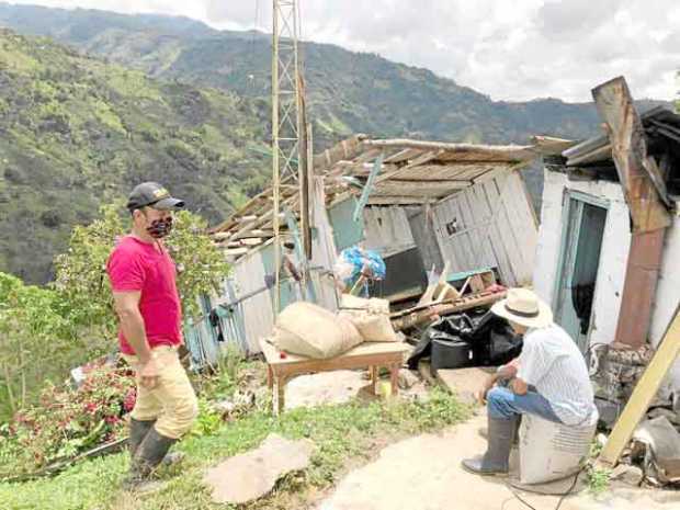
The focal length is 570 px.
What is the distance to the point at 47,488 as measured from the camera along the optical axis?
498cm

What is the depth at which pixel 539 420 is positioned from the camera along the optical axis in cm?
427

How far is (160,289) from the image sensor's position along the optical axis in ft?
13.2

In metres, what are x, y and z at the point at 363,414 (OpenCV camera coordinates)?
(0.23, 1.55, 5.57)

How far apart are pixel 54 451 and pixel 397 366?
4.11 m

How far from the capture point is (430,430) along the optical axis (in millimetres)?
5422

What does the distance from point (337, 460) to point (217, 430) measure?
1.65 meters

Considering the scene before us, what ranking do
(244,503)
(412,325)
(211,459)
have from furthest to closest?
(412,325) → (211,459) → (244,503)

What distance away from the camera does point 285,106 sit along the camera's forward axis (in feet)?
49.7

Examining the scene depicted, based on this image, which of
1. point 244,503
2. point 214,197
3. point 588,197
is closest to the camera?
point 244,503

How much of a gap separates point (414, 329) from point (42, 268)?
4037cm

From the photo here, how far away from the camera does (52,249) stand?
44656mm

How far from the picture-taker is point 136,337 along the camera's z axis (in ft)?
12.3

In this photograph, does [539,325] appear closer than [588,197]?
Yes

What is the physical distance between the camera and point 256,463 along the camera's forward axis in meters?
4.41

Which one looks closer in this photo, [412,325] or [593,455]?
[593,455]

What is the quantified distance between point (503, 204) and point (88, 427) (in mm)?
7849

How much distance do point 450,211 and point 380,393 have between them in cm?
588

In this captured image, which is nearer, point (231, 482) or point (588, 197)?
point (231, 482)

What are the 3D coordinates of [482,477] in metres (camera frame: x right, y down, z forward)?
(1.13, 1.78, 4.55)

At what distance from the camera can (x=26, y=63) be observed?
7381 cm

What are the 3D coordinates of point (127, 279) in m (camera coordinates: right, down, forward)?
(-1.39, 0.16, 3.74)

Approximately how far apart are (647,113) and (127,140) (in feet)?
241
